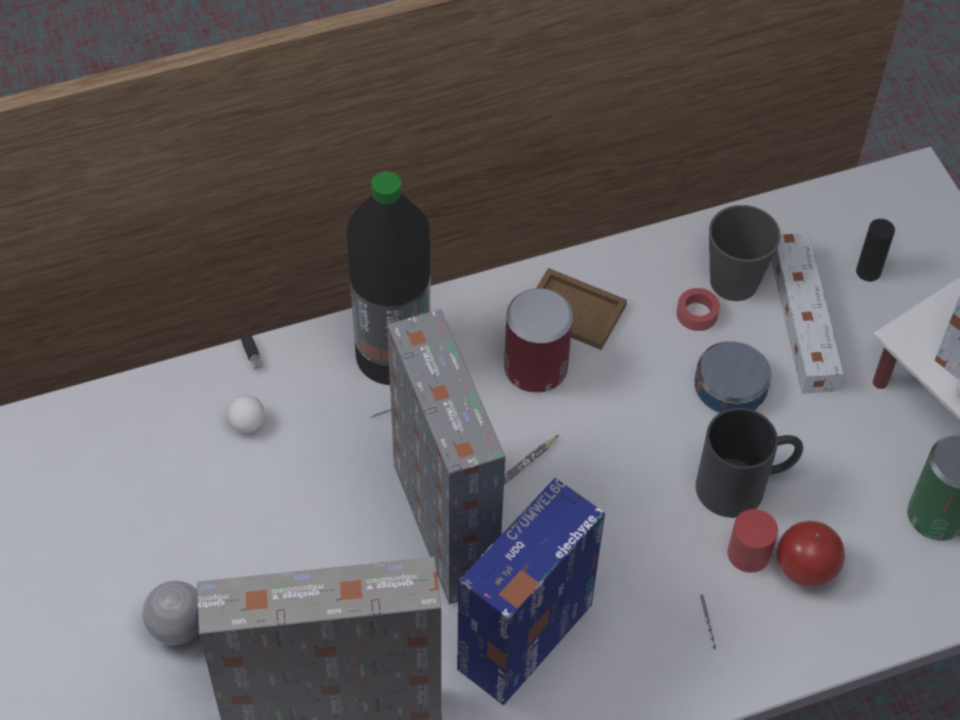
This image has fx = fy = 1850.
### From this vantage point, how far off is the ball at (171, 612) (feet)? Format: JSON
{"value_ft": 6.2}

### What's the depth to pixel (443, 449) (feet)? Format: JSON
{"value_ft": 5.8}

### How far is it from pixel (668, 598) over to the cup at (743, 243) (feet)? Format: JSON
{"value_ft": 1.5}

### Looking at this photo, what's the depth of the cup at (743, 243) (feet)? Format: JSON
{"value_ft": 7.2}

### Estimate the true distance between the plug at (251, 351) and the tray at (587, 307). (in feet) Format: JSON
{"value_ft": 1.3}

### Give an estimate of the distance between the ball at (171, 612) and pixel (370, 362). (in feet) Format: JSON
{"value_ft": 1.3}

